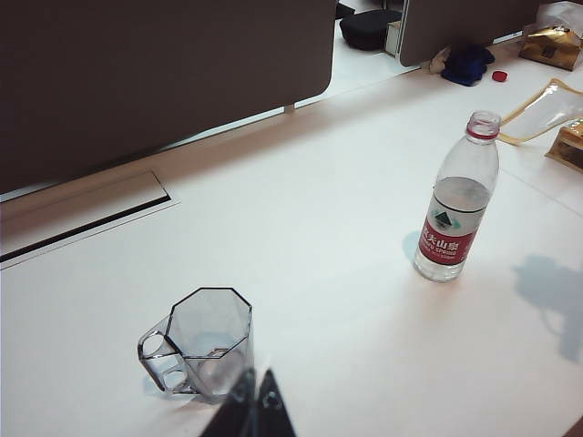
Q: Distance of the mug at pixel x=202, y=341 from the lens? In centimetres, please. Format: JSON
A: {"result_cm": 45.9}
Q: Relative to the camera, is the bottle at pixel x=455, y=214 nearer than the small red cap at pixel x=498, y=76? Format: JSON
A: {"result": true}
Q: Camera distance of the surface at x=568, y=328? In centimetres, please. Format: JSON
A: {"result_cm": 50.0}
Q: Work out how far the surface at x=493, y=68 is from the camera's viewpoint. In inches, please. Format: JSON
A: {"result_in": 41.4}
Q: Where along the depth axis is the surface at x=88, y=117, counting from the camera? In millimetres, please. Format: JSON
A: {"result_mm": 647}
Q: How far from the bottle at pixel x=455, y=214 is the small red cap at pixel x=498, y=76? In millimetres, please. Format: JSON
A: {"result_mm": 706}
